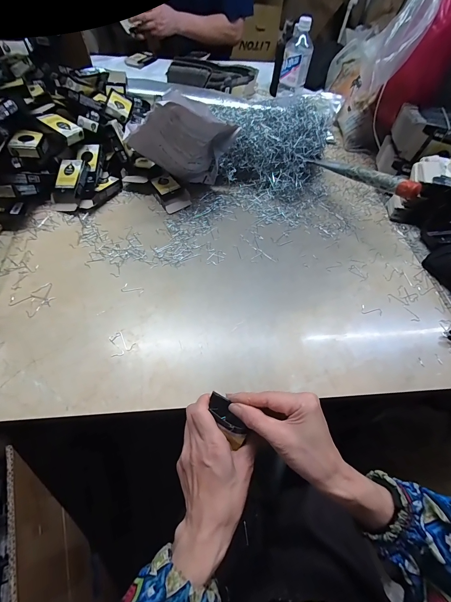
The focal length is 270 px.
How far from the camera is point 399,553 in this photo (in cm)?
25.3

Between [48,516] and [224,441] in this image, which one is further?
[48,516]

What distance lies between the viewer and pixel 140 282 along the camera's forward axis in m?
0.46

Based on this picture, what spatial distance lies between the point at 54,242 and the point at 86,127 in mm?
245

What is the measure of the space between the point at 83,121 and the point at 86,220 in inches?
7.82

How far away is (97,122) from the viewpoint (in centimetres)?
54.6

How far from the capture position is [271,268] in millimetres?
496

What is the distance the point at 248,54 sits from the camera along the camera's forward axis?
1.94m

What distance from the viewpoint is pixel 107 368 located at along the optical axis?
381mm

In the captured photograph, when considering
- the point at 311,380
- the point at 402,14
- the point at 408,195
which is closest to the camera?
the point at 311,380

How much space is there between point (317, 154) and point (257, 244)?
25.4 cm

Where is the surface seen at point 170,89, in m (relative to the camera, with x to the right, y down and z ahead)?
(-0.150, -0.579, 0.750)

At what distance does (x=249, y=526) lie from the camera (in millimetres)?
469

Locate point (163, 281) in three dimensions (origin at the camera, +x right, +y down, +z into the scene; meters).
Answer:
(-0.105, -0.033, 0.467)

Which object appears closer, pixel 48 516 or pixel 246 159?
pixel 48 516

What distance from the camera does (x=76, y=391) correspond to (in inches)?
14.22

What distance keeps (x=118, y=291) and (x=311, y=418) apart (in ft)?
1.14

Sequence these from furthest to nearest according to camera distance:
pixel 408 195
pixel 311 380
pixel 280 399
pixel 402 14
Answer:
pixel 402 14, pixel 408 195, pixel 311 380, pixel 280 399

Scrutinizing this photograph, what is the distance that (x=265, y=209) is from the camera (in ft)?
1.91

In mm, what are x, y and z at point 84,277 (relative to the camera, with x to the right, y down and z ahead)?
(-237, -40, 459)

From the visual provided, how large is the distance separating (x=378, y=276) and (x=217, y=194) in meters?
0.37

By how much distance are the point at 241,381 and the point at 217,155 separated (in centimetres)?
43.4

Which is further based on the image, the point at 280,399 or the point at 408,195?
the point at 408,195
